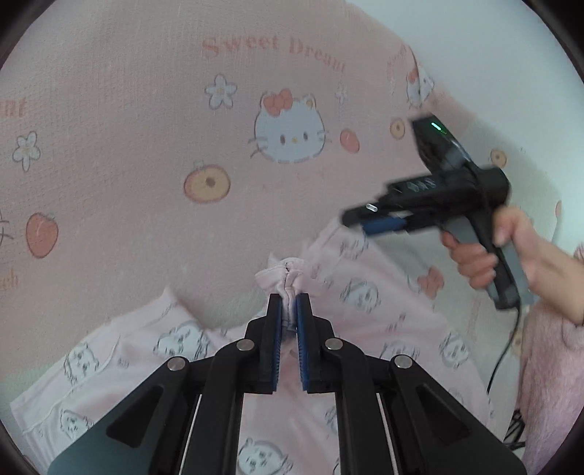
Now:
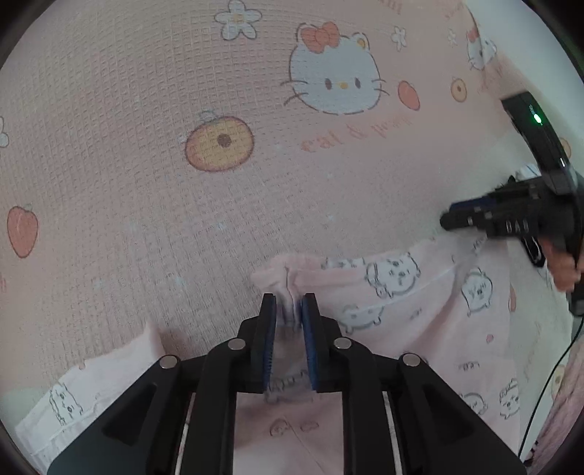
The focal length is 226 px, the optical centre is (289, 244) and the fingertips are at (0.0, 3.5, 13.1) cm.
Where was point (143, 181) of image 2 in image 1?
[154, 207]
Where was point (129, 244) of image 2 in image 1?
[144, 248]
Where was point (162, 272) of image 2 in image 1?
[171, 265]
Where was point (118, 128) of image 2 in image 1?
[135, 167]
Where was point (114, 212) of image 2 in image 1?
[131, 226]
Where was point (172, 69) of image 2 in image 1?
[174, 129]
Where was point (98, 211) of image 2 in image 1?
[117, 225]
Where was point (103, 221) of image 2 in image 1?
[122, 232]
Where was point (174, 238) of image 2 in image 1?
[179, 244]
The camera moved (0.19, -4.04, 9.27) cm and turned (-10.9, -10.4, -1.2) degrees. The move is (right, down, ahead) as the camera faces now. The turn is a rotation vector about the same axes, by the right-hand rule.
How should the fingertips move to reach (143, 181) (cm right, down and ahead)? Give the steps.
Same point in image 1: (154, 207)
Lens distortion: large, but it mostly cancels out here
Corrected for the turn = (154, 207) rotated by (10.9, 10.4, 1.2) degrees = (201, 164)
Shift in x = 201 - 143 = 58 px
Pixels from centre = 201 - 289 = -88 px
Depth = (focal length * move right - pixels from centre * move ahead) / shift = (226 * 0.19 - (-88) * 9.27) / 58 = (42.94 - (-815.76)) / 58 = 858.7 / 58 = 14.8 cm
Right of the camera ~ -11.7 cm
Down from the camera ~ -5.1 cm
Offset = (right, down, depth) - fingertips = (-11.7, -5.1, 14.8) - (0.0, 3.5, 13.1) = (-11.7, -8.6, 1.7) cm
Would the fingertips close on that exact spot? no
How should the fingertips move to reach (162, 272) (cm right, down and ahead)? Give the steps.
Same point in image 1: (171, 265)
Lens distortion: large, but it mostly cancels out here
Corrected for the turn = (171, 265) rotated by (10.9, 10.4, 1.2) degrees = (219, 220)
Shift in x = 219 - 162 = 57 px
Pixels from centre = 219 - 289 = -70 px
Depth = (focal length * move right - pixels from centre * move ahead) / shift = (226 * 0.19 - (-70) * 9.27) / 57 = (42.94 - (-648.9)) / 57 = 691.84 / 57 = 12.1 cm
Right of the camera ~ -7.8 cm
Down from the camera ~ 1.7 cm
Offset = (right, down, depth) - fingertips = (-7.8, 1.7, 12.1) - (0.0, 3.5, 13.1) = (-7.8, -1.8, -1.0) cm
Would the fingertips close on that exact spot? no
